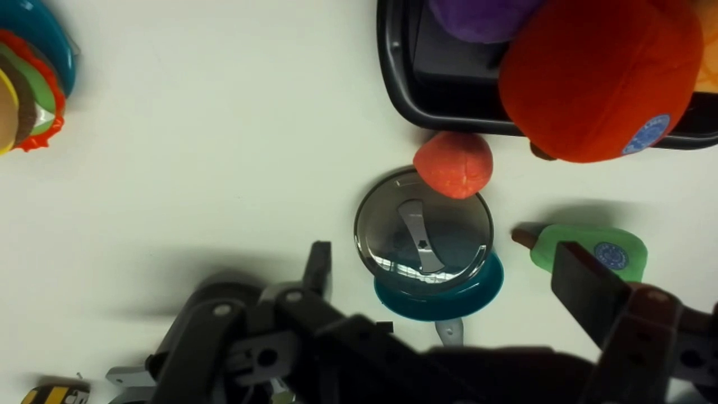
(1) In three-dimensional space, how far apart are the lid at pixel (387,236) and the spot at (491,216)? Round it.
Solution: approximately 8 centimetres
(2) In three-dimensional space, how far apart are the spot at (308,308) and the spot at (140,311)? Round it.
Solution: approximately 41 centimetres
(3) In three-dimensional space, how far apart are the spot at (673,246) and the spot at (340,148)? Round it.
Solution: approximately 31 centimetres
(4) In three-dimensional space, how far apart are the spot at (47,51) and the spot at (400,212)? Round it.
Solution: approximately 26 centimetres
